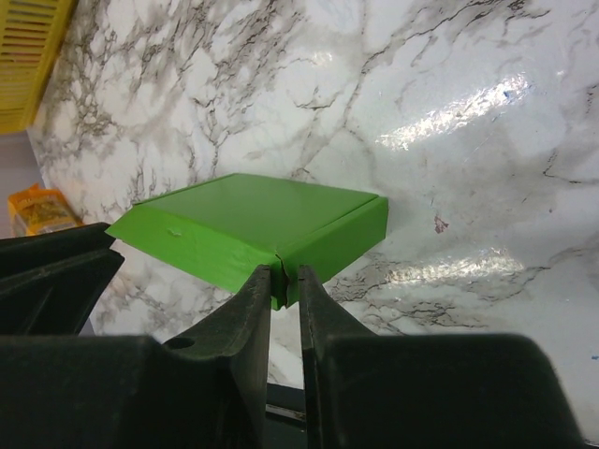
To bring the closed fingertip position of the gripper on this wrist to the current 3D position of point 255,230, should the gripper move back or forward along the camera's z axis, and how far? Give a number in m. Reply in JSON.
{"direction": "forward", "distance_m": 0.019}

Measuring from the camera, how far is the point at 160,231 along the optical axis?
7.67 inches

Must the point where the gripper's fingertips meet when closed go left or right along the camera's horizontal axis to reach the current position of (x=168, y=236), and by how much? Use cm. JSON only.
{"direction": "left", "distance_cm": 6.3}

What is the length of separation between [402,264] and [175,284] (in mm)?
276

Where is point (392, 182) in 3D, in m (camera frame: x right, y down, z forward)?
(0.048, -0.023, 0.193)

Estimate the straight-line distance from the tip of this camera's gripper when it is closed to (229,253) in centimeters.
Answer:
3.0

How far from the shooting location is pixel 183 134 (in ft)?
1.03

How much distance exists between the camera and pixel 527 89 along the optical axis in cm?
14.4

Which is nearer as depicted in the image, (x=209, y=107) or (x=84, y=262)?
(x=84, y=262)

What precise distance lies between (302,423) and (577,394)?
0.21 meters

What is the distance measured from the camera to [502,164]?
0.16 m

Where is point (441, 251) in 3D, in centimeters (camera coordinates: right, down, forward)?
(7.0, 1.2, 18.4)

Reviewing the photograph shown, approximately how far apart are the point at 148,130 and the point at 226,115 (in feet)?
0.41

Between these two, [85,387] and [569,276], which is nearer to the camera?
[85,387]

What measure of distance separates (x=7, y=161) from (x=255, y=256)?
715mm

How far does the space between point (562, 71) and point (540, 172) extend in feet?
0.12

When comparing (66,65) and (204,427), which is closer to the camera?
(204,427)

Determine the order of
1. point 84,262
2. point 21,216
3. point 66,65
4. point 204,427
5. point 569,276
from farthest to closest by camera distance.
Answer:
point 21,216 > point 66,65 > point 84,262 > point 569,276 > point 204,427

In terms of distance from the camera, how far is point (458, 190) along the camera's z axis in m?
0.17

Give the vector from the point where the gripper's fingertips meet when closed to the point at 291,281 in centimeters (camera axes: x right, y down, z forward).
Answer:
(0.2, 0.3, 0.1)

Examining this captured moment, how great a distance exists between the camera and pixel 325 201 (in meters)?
0.20

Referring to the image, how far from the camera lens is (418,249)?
7.55 inches

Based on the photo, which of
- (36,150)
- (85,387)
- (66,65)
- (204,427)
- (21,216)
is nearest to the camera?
(85,387)

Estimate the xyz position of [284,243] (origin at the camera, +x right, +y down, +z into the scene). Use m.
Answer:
(-0.007, 0.007, 0.153)

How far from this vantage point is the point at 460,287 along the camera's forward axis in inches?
7.14

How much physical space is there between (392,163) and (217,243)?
0.10m

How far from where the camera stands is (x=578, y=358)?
6.06 inches
